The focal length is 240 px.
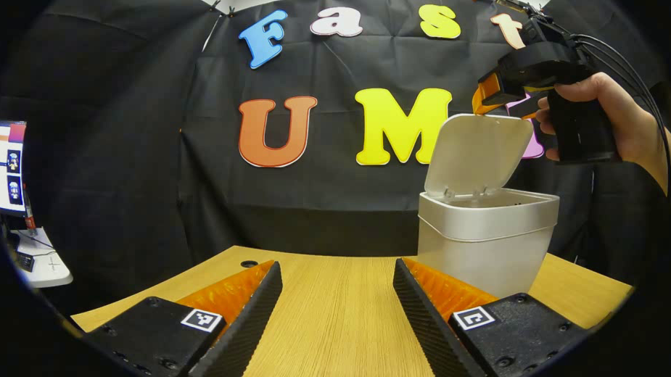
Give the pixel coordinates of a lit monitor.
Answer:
(6, 166)

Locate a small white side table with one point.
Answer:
[43, 260]

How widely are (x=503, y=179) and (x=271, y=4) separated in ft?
3.827

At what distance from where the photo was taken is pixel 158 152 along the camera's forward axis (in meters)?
0.603

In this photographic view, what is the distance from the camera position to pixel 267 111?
0.727 metres

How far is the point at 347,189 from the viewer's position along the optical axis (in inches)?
27.56

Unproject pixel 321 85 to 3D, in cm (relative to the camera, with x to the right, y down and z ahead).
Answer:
(-4.9, -39.4, 71.5)

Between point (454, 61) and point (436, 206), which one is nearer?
point (436, 206)

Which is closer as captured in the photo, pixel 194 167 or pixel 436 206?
pixel 436 206

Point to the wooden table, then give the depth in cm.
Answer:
(329, 329), 33.5 cm

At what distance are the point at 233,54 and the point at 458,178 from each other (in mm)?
943

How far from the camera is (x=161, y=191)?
2.036 ft

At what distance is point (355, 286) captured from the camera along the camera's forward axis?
49.7 centimetres

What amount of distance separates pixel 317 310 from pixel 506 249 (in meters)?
0.351

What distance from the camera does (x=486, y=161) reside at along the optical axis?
0.332 metres

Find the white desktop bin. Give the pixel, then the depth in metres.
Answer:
(487, 242), 0.210 metres

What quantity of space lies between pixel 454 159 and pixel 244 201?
634mm

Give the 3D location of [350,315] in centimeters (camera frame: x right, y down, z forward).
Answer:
(2.5, 27.5, 38.1)

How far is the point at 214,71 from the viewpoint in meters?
0.703

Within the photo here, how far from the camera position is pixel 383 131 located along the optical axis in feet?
2.271

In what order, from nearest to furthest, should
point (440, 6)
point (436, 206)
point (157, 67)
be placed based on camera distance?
point (436, 206) < point (157, 67) < point (440, 6)
